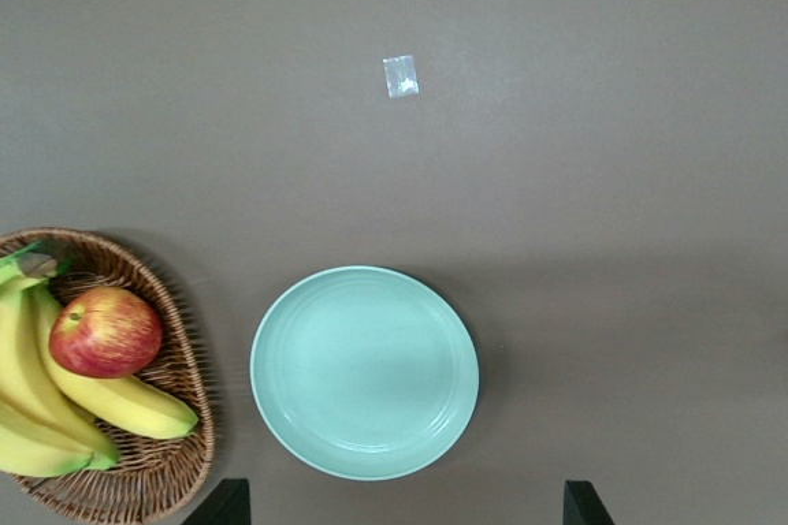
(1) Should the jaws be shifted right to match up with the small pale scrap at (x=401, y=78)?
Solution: No
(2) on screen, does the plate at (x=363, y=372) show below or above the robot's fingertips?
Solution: Above
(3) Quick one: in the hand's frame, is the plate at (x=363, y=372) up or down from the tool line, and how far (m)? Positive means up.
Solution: -0.039
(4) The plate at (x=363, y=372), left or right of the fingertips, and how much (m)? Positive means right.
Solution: -0.062
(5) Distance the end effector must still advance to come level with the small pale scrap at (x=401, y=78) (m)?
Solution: 0.281
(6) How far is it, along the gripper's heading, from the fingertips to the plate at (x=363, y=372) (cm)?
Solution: 31.4
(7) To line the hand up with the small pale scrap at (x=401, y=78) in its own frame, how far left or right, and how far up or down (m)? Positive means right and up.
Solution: [-0.023, 0.210]
